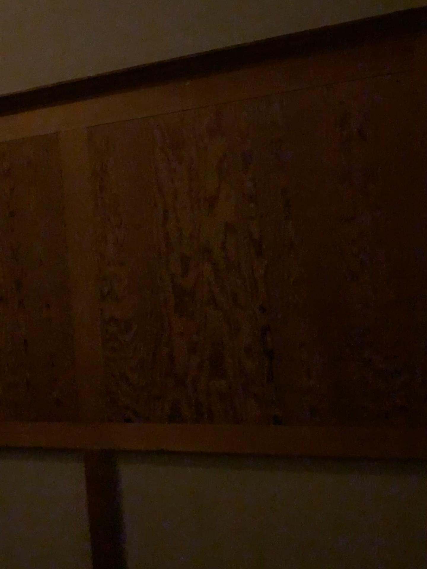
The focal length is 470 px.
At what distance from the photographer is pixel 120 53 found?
69.5 inches

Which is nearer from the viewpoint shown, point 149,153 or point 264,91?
point 264,91

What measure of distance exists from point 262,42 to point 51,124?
85 cm

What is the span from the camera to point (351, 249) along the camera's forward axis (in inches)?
60.0

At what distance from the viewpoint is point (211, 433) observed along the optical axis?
1.67 m

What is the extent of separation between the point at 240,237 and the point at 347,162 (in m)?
0.42

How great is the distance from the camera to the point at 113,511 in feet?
5.86

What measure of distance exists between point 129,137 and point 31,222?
51cm

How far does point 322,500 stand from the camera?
1596 mm

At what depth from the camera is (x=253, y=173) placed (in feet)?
5.28

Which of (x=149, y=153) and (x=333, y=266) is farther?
(x=149, y=153)

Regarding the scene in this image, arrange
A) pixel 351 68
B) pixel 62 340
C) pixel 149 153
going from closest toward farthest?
pixel 351 68, pixel 149 153, pixel 62 340

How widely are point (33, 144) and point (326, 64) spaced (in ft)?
3.69

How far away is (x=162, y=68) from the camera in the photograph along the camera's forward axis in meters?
1.70

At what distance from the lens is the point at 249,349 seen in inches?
63.9

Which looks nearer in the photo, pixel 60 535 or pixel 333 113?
pixel 333 113

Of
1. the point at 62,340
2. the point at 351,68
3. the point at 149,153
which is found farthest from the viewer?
the point at 62,340

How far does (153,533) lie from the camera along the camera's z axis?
5.79 feet

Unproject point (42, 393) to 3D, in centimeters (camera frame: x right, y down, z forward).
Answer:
(-67, 45, 186)

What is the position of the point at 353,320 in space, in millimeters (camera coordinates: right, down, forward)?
(453, 134, 1526)

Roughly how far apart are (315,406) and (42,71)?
1.62m

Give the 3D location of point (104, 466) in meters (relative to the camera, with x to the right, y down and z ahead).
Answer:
(-0.41, 0.72, 1.81)

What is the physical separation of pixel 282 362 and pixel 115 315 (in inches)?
24.9
